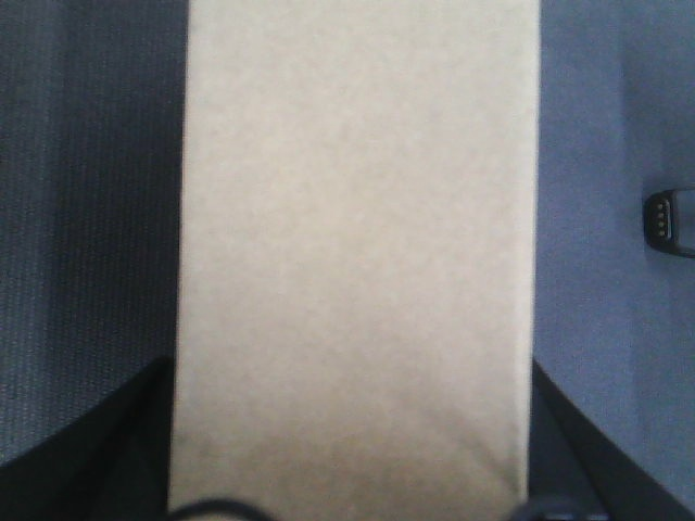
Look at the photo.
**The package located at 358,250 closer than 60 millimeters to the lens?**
no

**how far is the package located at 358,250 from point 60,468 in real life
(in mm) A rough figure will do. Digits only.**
48

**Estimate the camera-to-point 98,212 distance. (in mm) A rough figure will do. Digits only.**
224

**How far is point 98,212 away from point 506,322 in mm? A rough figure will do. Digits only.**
194

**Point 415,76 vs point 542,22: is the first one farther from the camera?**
no

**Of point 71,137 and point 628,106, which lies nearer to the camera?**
point 71,137

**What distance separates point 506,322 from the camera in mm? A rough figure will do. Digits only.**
76

